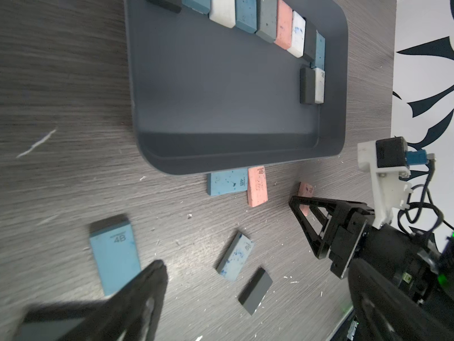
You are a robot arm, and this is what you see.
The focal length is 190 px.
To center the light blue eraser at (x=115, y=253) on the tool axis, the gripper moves 102mm left and 31mm down.
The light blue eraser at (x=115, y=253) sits 112mm from the gripper's fingertips.
